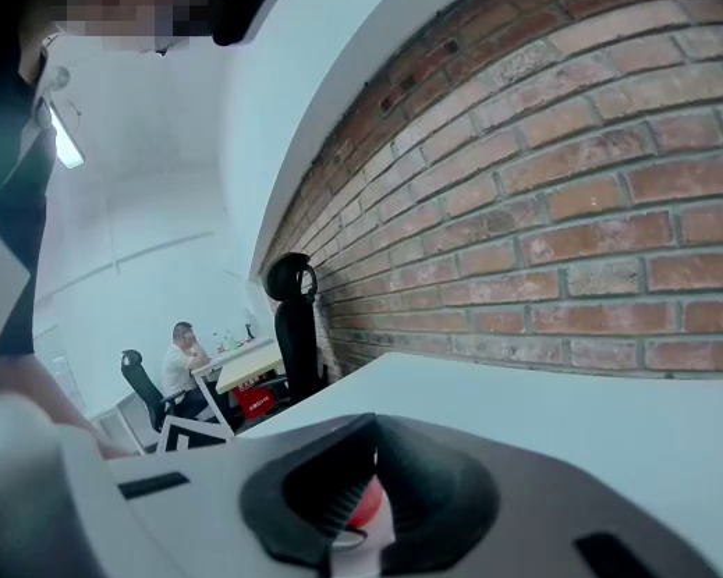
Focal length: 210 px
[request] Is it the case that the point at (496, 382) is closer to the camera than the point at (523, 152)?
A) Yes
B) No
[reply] B
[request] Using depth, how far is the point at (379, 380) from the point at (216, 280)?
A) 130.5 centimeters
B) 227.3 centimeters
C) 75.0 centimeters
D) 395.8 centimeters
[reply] B
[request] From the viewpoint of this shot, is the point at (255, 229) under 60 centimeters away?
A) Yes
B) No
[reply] B
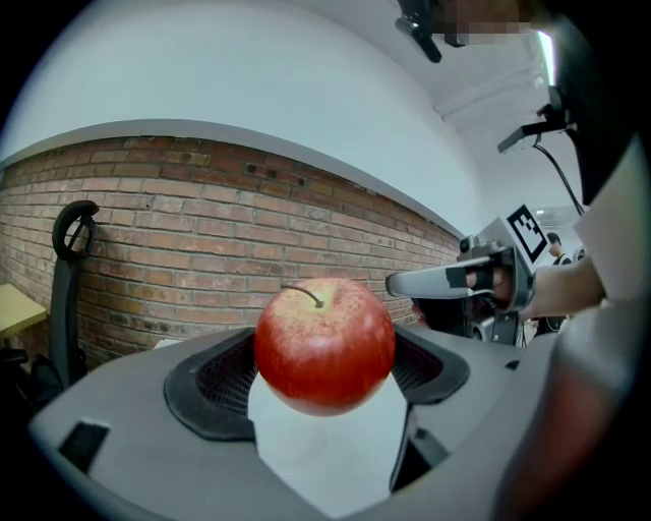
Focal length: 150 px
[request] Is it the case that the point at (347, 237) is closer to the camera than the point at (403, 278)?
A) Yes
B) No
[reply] B
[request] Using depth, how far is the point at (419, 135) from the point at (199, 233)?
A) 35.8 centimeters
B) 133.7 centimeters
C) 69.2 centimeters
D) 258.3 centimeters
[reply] B
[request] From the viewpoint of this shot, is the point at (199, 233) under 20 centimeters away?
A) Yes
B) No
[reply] B
